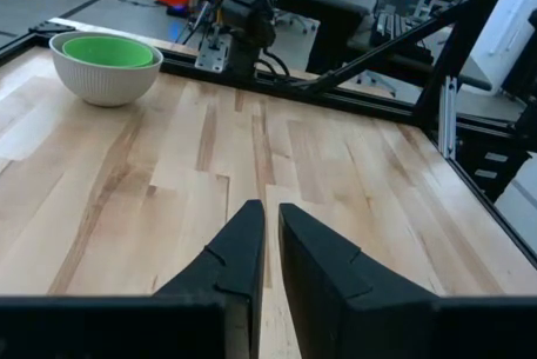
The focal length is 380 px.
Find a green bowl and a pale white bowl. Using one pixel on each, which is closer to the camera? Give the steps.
Green bowl: pixel (114, 52), depth ≈ 57.6 cm
Pale white bowl: pixel (107, 86), depth ≈ 48.5 cm
Comparison: 48.5 < 57.6
Answer: pale white bowl
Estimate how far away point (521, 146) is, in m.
0.743
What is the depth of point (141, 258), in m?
0.328
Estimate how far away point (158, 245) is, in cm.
34.4
